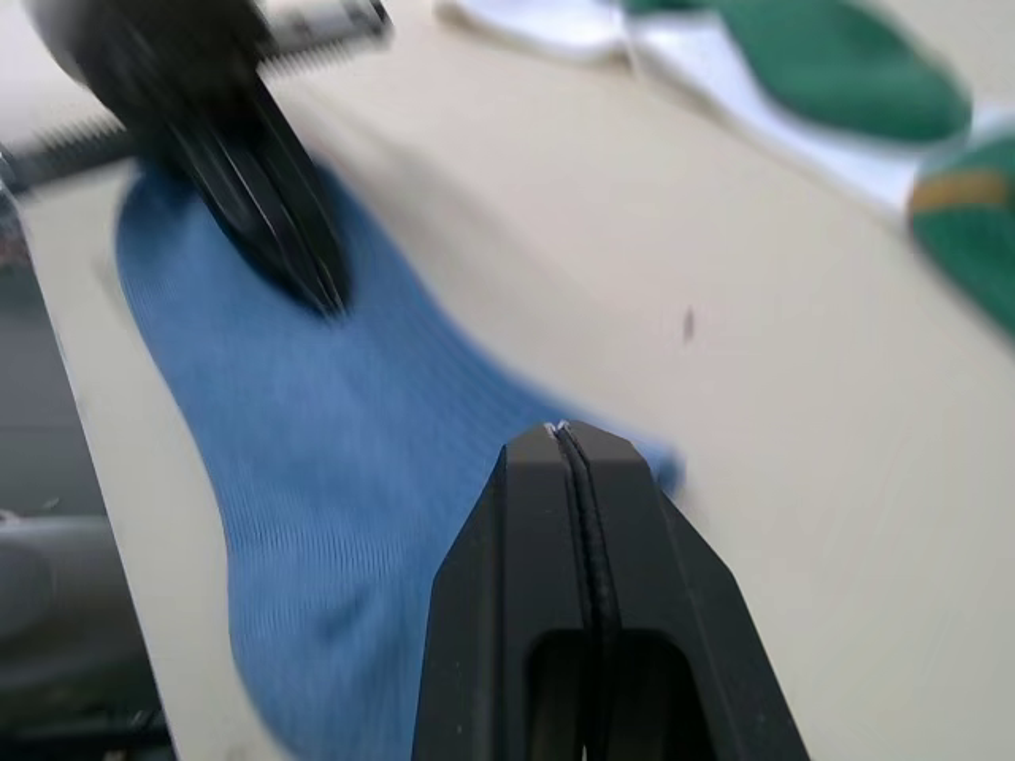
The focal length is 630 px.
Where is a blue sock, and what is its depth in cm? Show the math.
Position in the image: (351, 435)
Opposite edges: (214, 486), (532, 391)
Size in pixels = sqrt((532 - 214)**2 + (486 - 391)**2) = 332 px
Physical size ~ 8.3 cm
Depth = focal length * physical size / size in pixels = 630 * 8.3 / 332 = 15.8 cm
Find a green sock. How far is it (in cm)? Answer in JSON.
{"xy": [833, 62], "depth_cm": 25.2}
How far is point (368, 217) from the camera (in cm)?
21.3
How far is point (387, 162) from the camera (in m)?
0.24
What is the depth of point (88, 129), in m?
0.19
